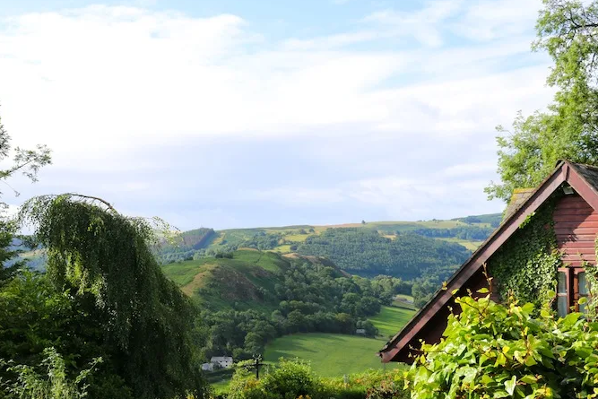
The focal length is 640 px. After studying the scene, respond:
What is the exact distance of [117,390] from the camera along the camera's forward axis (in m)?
13.2

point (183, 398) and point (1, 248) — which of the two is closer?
point (183, 398)

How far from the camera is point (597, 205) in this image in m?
10.9

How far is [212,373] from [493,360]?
1809 inches

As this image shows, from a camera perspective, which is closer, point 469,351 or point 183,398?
point 469,351

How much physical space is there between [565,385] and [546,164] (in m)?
26.8

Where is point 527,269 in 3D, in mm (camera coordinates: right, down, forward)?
(4277, 1309, 11900)

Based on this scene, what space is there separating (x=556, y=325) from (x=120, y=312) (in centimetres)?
1206

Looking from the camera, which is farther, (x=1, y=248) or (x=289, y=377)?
(x=1, y=248)

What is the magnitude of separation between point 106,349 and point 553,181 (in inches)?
390

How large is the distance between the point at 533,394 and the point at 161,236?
13.2 meters

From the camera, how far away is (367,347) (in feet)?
261

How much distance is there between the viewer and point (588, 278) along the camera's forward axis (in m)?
11.3

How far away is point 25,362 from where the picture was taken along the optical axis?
491 inches

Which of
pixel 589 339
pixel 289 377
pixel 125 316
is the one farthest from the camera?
pixel 289 377

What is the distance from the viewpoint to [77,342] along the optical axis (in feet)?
45.5

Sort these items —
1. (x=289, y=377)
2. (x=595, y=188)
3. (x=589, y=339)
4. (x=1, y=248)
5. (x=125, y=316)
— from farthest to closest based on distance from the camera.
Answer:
(x=1, y=248), (x=289, y=377), (x=125, y=316), (x=595, y=188), (x=589, y=339)

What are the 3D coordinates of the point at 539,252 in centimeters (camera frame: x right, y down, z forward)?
(447, 99, 1185)

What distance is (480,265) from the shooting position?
463 inches

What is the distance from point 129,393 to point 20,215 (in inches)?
185

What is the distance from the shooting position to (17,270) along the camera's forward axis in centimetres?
2895

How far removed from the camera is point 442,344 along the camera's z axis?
11.5 feet

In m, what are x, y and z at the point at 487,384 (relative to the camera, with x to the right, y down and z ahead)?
(0.94, 0.92, 3.17)
